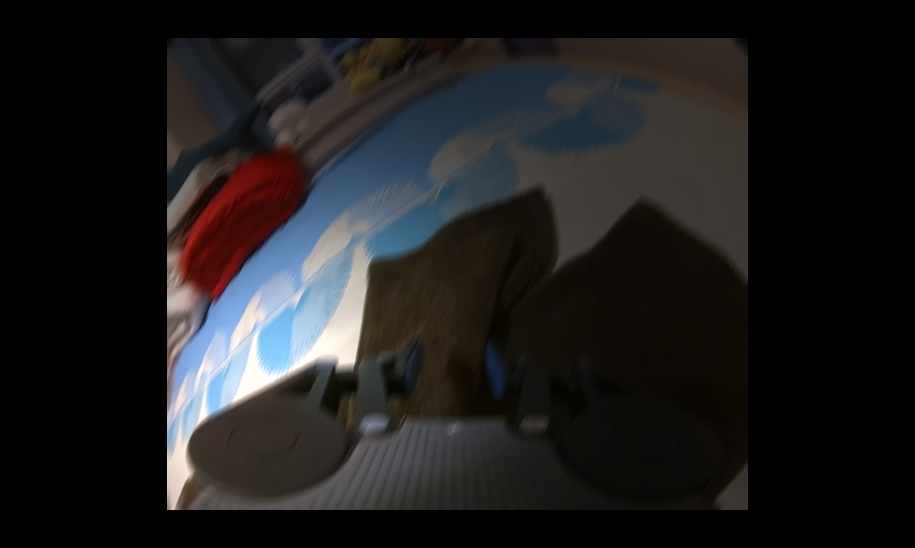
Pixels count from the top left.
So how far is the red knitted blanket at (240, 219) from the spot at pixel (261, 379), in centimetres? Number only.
57.3
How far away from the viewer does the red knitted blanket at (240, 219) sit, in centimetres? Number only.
63.6
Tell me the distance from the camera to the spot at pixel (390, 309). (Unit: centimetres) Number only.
25.0
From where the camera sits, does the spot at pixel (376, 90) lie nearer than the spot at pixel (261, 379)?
No.
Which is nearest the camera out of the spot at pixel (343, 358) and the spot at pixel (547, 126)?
spot at pixel (343, 358)
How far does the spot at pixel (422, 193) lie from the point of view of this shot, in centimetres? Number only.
42.7
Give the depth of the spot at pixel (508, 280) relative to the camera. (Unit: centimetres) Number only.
23.7
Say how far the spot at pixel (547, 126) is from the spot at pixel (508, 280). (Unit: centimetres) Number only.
32.7
